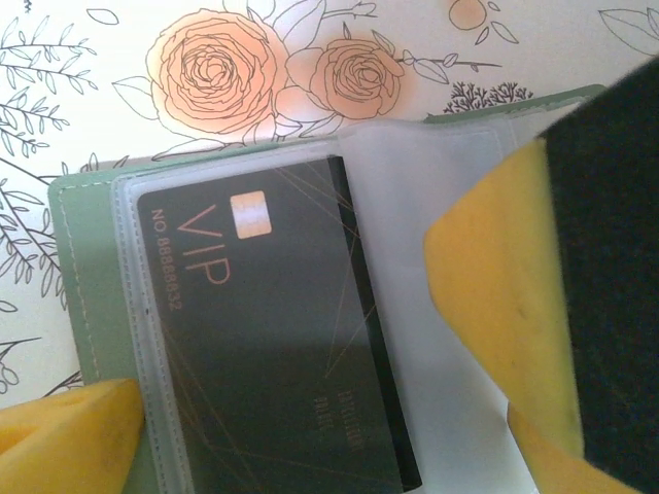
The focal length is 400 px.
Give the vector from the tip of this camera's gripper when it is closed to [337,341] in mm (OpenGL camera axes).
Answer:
(-1, 11, -5)

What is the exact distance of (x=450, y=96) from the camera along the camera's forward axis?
0.399ft

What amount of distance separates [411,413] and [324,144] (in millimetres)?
73

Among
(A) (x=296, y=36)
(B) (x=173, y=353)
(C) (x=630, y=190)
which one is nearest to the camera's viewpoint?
(C) (x=630, y=190)

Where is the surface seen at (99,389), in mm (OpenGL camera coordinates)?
(-49, -30, -84)

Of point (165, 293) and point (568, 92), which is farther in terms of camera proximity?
point (568, 92)

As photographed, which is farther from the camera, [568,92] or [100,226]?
[568,92]

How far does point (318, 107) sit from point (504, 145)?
0.055 m

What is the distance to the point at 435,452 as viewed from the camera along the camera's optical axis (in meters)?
0.100

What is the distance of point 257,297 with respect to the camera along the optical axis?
0.321 feet

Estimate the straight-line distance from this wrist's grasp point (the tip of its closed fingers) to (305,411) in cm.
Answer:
1.1

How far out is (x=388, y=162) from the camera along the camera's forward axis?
4.10 inches

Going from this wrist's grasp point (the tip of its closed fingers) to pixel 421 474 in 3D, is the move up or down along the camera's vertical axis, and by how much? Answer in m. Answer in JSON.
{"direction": "down", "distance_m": 0.022}

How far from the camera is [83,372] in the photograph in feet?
0.320

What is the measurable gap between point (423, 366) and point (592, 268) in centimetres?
6.8

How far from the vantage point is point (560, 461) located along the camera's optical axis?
77 mm

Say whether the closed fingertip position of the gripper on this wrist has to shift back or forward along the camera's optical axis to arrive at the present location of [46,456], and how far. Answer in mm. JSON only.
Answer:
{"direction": "back", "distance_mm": 29}

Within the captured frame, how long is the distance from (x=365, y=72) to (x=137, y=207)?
75 millimetres

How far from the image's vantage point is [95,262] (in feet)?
0.319

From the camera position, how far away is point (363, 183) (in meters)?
0.103

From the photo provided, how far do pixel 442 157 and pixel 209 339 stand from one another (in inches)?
3.01

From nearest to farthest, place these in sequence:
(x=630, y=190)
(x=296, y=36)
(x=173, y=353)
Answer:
(x=630, y=190), (x=173, y=353), (x=296, y=36)

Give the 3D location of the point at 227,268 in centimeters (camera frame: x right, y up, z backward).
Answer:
(-2.6, -0.5, -9.7)

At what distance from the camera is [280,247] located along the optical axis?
10.0 cm

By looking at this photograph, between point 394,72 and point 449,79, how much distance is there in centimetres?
1.7

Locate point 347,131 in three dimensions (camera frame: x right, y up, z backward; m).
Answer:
(0.004, 0.033, -0.112)
